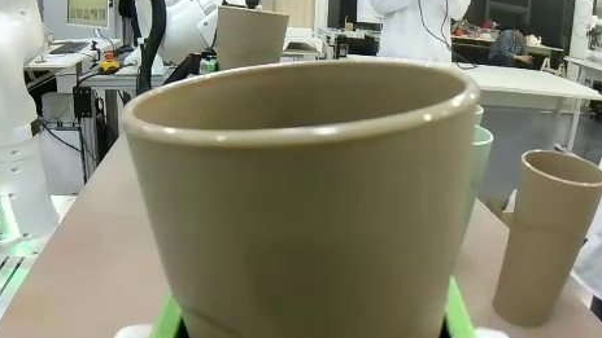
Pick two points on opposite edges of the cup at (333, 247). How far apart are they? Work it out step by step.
Physical span ≈ 6.0 cm
Opposite edges: (157, 246), (460, 248)
Apparent span = sqrt((460 - 157)^2 + (248 - 246)^2) = 303 px
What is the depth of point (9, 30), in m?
0.64
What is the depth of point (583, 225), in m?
0.34
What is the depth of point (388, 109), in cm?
11.8
